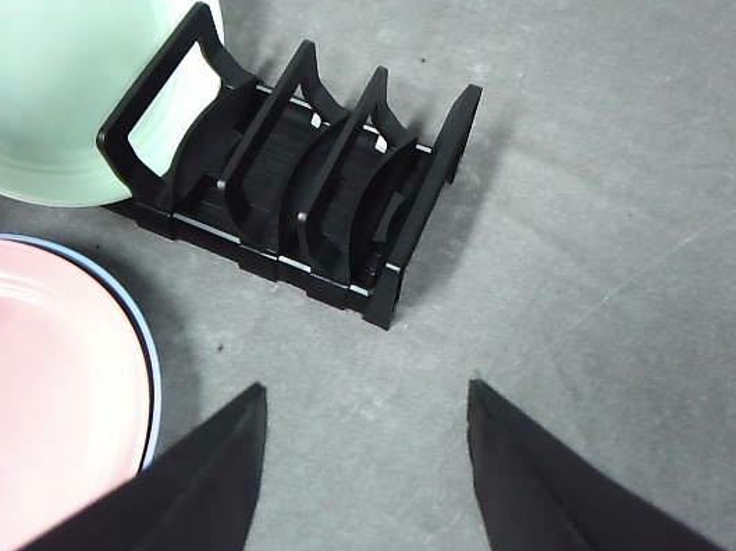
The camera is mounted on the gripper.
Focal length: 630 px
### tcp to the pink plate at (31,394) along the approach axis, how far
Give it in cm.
17.4 centimetres in the pointing direction.

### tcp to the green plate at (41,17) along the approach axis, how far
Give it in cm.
25.7 centimetres in the pointing direction.

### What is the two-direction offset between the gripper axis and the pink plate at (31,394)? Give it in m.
To center the pink plate at (31,394) on the tool axis, the gripper moves 0.174 metres left and 0.114 metres down.

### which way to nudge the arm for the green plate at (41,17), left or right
I'd say left.

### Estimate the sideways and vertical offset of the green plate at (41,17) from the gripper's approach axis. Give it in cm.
The in-plane displacement from the gripper axis to the green plate at (41,17) amounts to 17.4 centimetres left and 6.8 centimetres up.

